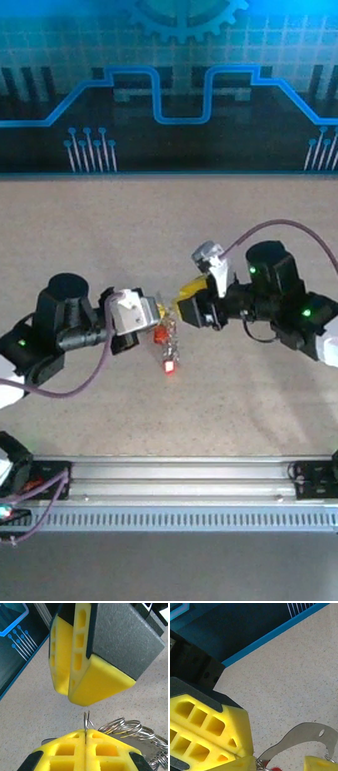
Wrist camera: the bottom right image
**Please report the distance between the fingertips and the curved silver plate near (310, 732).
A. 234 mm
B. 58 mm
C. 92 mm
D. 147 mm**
B. 58 mm

